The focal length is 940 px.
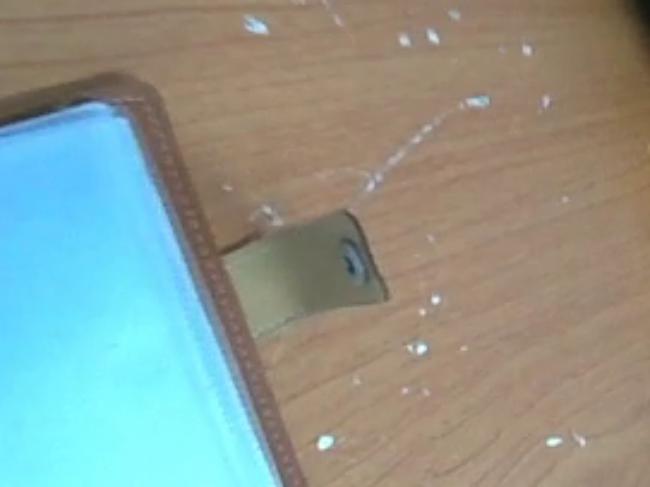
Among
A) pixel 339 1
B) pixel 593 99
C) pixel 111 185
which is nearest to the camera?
pixel 111 185

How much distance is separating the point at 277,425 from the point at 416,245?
6.8 cm

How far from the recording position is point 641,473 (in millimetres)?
310

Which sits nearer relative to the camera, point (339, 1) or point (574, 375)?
point (339, 1)

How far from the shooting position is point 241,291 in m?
0.22

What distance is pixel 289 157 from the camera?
0.765 feet

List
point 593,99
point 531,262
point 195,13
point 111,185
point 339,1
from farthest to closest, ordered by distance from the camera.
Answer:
point 593,99 > point 531,262 > point 339,1 > point 195,13 > point 111,185

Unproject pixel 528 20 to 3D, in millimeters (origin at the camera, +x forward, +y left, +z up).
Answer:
(308, -67, 73)

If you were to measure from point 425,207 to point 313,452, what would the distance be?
7.8 centimetres

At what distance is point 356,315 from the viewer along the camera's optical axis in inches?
9.38

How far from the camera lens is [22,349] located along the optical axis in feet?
0.56

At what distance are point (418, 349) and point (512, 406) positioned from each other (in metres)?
0.04

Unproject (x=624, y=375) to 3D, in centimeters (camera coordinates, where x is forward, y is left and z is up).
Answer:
(31.3, -10.3, -4.5)

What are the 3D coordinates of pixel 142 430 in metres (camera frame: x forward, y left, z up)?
(0.181, 0.034, -0.036)

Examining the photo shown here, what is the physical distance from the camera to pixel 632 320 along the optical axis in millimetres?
321

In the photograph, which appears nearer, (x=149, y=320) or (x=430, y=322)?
(x=149, y=320)

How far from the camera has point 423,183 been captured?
263mm

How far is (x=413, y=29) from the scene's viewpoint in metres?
0.27

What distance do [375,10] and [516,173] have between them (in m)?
0.07

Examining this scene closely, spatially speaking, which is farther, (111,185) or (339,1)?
(339,1)

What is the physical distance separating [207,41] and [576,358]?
154 mm

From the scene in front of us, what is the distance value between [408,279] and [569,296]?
0.07 metres

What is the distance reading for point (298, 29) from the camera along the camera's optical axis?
24.2 cm
